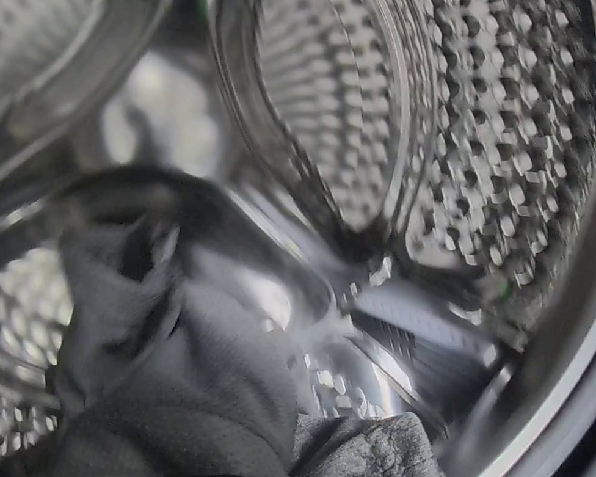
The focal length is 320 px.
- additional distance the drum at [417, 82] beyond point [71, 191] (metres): 0.121
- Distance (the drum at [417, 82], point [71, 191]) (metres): 0.324
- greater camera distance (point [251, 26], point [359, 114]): point [359, 114]
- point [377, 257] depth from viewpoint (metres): 0.351
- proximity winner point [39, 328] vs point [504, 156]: point [39, 328]
